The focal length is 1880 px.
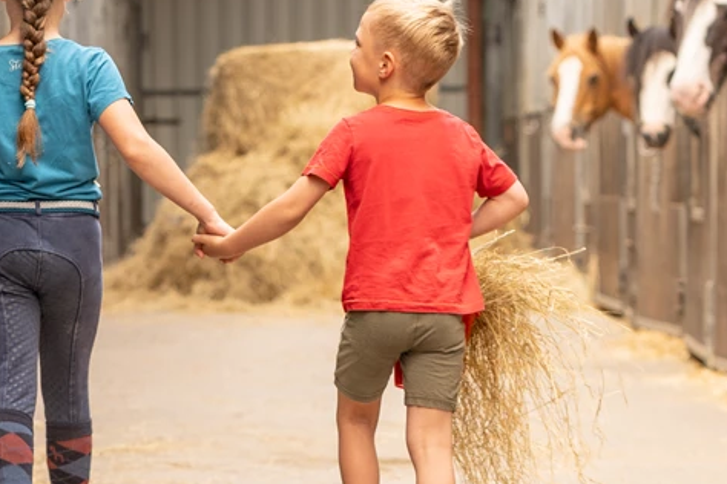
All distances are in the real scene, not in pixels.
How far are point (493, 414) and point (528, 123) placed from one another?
44.5 feet

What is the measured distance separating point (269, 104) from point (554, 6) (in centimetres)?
256

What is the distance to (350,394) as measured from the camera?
12.4 ft

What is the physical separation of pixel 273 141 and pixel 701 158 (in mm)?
5506

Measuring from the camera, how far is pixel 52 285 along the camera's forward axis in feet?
12.5

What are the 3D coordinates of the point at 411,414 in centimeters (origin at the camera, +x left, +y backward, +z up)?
(-10, -380, -35)

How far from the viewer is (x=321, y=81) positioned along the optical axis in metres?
14.4

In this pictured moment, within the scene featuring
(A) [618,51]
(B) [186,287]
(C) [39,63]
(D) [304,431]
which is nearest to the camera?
(C) [39,63]

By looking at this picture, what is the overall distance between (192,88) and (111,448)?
14961 millimetres

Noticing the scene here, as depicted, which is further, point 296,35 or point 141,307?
point 296,35

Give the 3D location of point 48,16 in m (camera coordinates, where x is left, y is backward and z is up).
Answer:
(0.64, -3.81, 0.46)

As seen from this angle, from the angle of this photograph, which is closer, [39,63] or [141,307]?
[39,63]

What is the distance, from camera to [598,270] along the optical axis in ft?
42.6

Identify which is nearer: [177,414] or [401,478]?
[401,478]

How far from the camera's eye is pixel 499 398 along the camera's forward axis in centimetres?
405

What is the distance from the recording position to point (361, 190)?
374 centimetres

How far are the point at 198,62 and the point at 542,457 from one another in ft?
50.6

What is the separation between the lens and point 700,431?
6.92 metres

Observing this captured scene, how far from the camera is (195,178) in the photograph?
14.5 m

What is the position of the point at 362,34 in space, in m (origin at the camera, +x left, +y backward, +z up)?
(0.00, -3.77, 0.41)

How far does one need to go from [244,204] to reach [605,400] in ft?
20.6

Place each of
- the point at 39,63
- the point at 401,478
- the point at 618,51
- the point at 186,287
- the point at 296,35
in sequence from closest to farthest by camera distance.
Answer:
1. the point at 39,63
2. the point at 401,478
3. the point at 618,51
4. the point at 186,287
5. the point at 296,35

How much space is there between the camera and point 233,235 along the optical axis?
365cm
